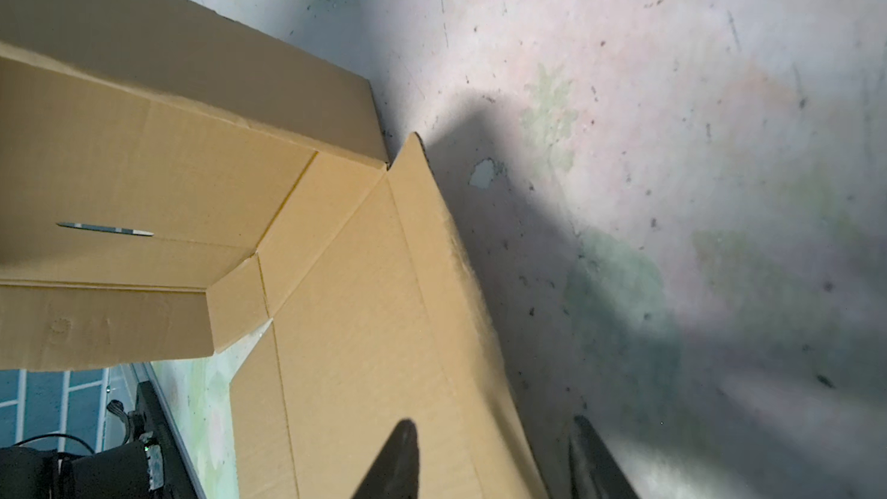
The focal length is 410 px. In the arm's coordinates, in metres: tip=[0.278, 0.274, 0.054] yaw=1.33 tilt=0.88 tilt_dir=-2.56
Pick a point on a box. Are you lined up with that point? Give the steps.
Box: pixel (237, 229)
Going straight down, the gripper lands at: (513, 421)
Gap right in the image ≈ -0.188 m
Gap up in the image ≈ 0.051 m
Image right, in the arm's axes = (cos(yaw), sin(yaw)) = (cos(1.33), sin(1.33)) = (0.238, 0.971)
Image up, in the arm's axes = (-sin(yaw), cos(yaw)) = (-0.971, 0.238)
Move = gap right × image right + gap up × image up = -0.188 × (0.238, 0.971) + 0.051 × (-0.971, 0.238) = (-0.094, -0.170) m
Goal = tip + move = (0.278, 0.274) + (-0.094, -0.170) = (0.184, 0.104) m
Length of the move = √((-0.094)² + (-0.170)²) = 0.194 m
Lined up (within 0.02 m)? 0.194 ≥ 0.02, so no
